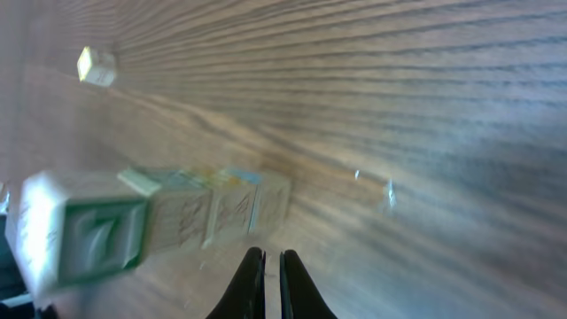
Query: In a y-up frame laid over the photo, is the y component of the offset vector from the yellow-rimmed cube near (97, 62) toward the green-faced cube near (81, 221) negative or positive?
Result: Negative.
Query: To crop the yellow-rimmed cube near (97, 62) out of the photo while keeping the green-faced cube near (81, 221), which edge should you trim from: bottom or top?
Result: Top.
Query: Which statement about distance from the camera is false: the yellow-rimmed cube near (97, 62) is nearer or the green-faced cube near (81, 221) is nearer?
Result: The yellow-rimmed cube is nearer.
